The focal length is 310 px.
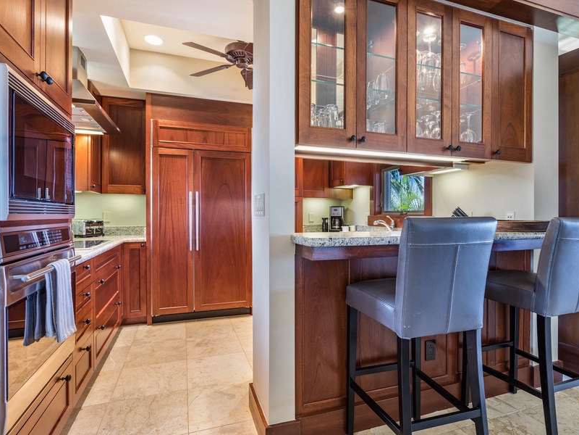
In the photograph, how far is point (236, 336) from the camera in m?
3.08

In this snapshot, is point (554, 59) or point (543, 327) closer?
point (543, 327)

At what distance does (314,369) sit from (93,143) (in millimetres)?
3212

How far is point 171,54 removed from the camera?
3467 millimetres

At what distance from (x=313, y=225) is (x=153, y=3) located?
3152 mm

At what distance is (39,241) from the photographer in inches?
55.9

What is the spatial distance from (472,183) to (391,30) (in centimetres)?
137

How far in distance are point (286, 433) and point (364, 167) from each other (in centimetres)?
290

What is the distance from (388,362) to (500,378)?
622 millimetres

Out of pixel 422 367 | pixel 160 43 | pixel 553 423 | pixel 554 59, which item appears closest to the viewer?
pixel 553 423

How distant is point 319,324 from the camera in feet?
5.41

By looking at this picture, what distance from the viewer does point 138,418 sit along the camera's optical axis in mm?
1839

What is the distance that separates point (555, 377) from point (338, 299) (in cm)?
183

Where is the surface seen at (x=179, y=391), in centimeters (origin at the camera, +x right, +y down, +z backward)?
(-75, 119, -213)

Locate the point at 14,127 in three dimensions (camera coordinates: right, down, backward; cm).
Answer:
(-103, -33, -118)

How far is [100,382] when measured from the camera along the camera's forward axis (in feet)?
7.36

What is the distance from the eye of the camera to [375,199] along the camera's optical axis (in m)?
3.63

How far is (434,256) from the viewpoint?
117 cm

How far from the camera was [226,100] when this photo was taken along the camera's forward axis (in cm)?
364

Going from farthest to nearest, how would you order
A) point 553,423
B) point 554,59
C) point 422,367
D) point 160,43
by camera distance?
point 160,43
point 554,59
point 422,367
point 553,423

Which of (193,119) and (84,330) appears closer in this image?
(84,330)

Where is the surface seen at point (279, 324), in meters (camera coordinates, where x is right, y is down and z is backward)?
(-0.05, 0.54, -1.56)

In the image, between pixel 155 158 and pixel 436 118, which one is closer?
pixel 436 118
